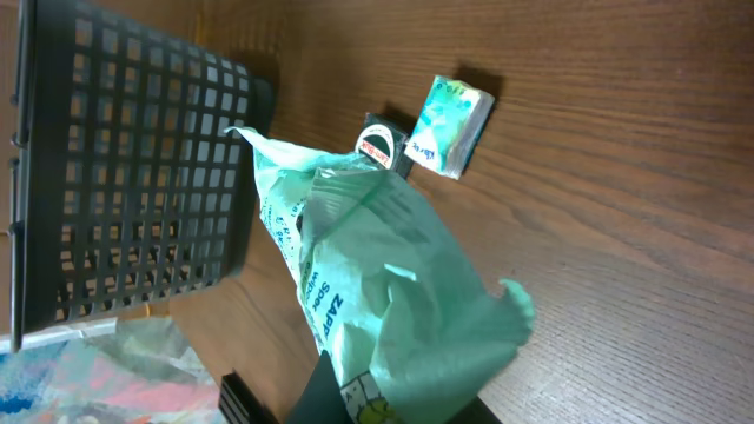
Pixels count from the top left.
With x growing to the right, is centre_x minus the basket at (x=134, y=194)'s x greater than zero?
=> yes
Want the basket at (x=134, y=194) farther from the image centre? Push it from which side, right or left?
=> right
